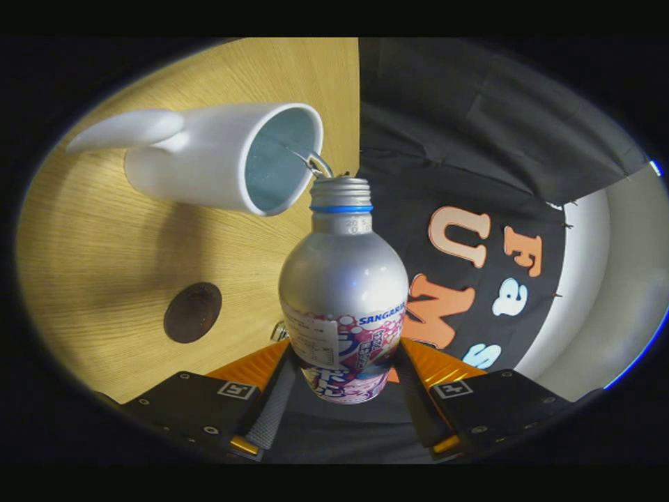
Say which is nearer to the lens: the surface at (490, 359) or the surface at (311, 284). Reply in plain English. The nearer one is the surface at (311, 284).
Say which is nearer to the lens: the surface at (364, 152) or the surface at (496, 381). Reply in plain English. The nearer one is the surface at (496, 381).
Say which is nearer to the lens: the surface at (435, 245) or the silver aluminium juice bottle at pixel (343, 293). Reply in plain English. The nearer one is the silver aluminium juice bottle at pixel (343, 293).
